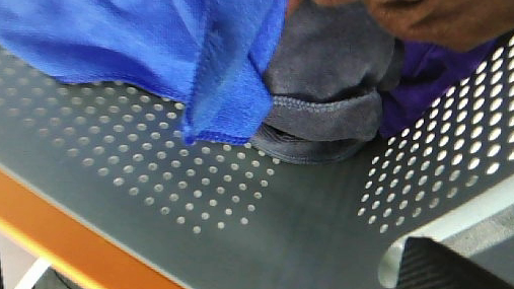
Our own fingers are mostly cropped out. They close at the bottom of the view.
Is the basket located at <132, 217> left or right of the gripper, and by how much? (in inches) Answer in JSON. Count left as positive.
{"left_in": 1.3}
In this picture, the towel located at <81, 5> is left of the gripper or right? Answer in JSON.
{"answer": "left"}
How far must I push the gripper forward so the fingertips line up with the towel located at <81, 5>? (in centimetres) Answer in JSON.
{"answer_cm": 19.5}
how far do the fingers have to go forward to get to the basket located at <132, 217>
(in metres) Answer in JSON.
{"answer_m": 0.134}
